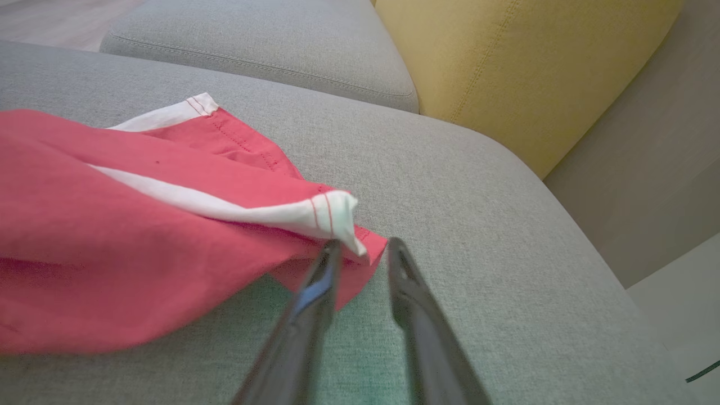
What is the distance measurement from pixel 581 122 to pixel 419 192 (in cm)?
48.4

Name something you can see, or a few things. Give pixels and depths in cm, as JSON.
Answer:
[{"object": "garment", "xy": [141, 242], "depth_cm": 8.4}]

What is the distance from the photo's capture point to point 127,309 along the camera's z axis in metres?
0.09

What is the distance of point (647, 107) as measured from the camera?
17.67 inches

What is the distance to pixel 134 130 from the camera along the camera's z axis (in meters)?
0.18

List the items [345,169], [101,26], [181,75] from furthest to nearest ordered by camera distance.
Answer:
[101,26] > [181,75] > [345,169]

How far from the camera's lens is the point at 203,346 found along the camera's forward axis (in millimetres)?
117

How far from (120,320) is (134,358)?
0.03 meters

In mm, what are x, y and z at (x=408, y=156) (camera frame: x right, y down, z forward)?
(48, -67, 270)

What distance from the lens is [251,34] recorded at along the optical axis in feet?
1.48

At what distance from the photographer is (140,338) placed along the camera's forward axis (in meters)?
0.09

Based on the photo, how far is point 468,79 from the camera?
0.46 metres

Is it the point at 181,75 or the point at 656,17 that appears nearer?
the point at 181,75

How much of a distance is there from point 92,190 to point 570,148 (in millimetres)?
707

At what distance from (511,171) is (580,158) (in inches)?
14.16

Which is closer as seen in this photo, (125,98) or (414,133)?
(125,98)

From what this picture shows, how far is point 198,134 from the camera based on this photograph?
0.19 metres

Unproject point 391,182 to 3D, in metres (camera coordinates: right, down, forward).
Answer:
(0.026, -0.035, 0.230)
